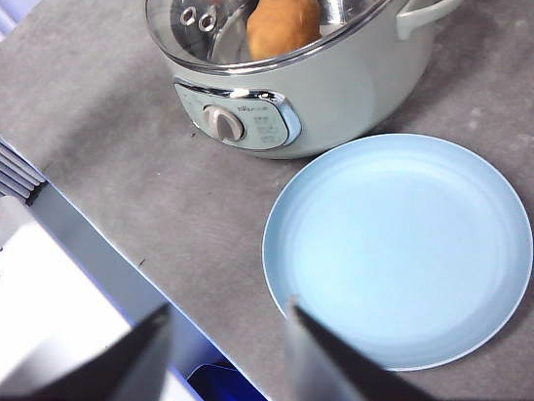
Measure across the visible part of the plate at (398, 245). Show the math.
Physical span ≈ 19.8 cm
Opposite edges: (288, 182), (516, 308)
Apparent span = √((516 - 288)² + (308 - 182)²) = 260 px
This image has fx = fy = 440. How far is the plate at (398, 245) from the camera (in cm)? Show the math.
Distance = focal length × physical span / apparent span = 440 × 19.8 / 260 = 33.5 cm
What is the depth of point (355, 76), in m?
0.34
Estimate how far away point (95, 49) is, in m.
0.66
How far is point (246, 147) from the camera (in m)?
0.40
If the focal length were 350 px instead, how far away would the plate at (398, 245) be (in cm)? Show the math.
Distance = focal length × physical span / apparent span = 350 × 19.8 / 260 = 26.7 cm
